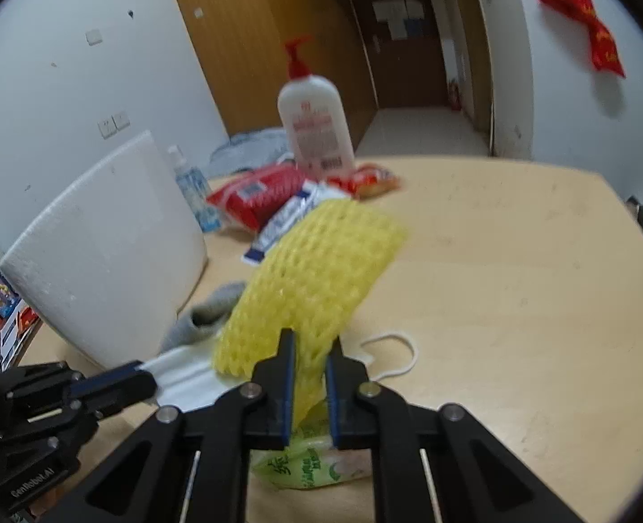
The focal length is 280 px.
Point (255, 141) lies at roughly 148.2 centimeters from the camera.
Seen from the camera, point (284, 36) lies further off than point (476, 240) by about 93.1 centimeters.
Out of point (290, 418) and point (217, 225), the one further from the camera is point (217, 225).
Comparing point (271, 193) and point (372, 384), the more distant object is point (271, 193).
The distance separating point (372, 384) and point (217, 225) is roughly 33.2 centimeters.
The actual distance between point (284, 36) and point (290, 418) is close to 171.3 centimeters.
